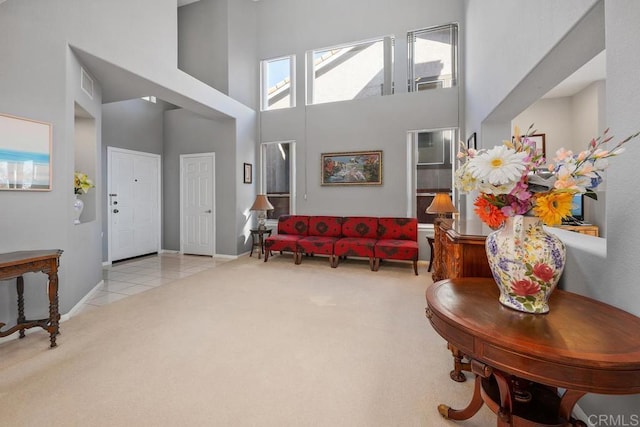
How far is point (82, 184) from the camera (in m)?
3.278
